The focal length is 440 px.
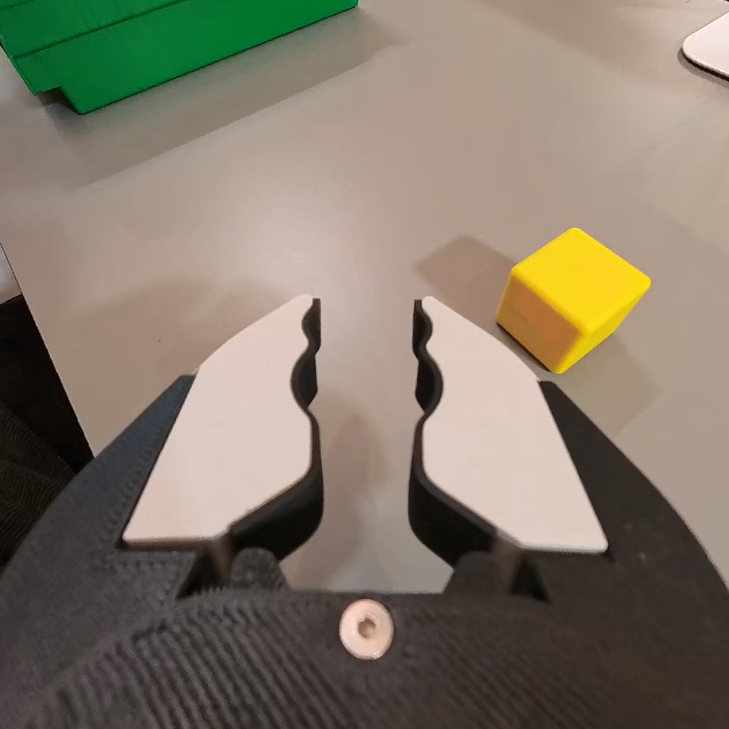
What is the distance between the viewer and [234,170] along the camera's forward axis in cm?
28.5

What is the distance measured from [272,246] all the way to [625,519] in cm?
22.7

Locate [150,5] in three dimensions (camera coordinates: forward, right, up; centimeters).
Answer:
(28.8, -15.1, 25.5)

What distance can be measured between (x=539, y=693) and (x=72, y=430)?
34.2 cm

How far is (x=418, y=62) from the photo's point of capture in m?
0.332

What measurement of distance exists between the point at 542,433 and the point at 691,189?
26.4 cm

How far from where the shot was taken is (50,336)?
23.3 centimetres

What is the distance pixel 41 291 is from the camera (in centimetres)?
24.7

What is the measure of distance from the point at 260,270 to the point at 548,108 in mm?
236

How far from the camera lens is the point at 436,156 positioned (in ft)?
0.919

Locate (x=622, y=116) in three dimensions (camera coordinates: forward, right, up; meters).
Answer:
(0.288, 0.180, 0.174)

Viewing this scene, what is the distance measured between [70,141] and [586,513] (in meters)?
0.396

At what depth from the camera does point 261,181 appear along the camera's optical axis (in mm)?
279

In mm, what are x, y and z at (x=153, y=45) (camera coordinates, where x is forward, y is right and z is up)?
(311, -159, 242)

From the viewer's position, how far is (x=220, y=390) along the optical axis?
3.61 inches

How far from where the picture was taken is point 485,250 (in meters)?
0.241

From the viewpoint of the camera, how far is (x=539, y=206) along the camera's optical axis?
0.834 feet

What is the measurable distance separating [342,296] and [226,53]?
0.891ft
